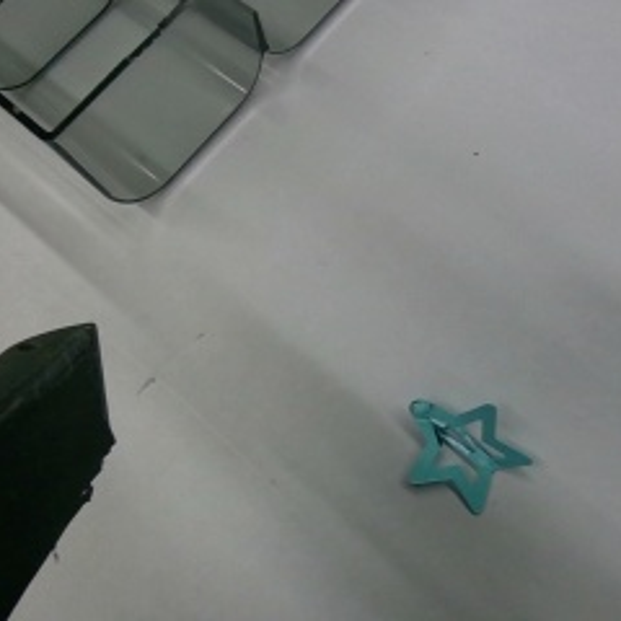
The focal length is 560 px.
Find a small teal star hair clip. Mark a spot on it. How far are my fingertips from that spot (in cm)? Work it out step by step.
Where the fingertips would meet: pixel (374, 353), depth ≈ 11.2 cm
Small teal star hair clip: pixel (485, 454), depth ≈ 13.6 cm
Forward = object depth - fingertip depth = 13.6 - 11.2 = 2.4 cm
Right of the fingertips ≈ 2.9 cm
Down from the fingertips ≈ 2.6 cm
Distance = √(forward² + right² + down²) = √(2.4² + 2.9² + 2.6²) = 4.6 cm
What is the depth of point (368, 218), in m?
0.16
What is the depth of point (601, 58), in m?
0.16
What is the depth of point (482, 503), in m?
0.13
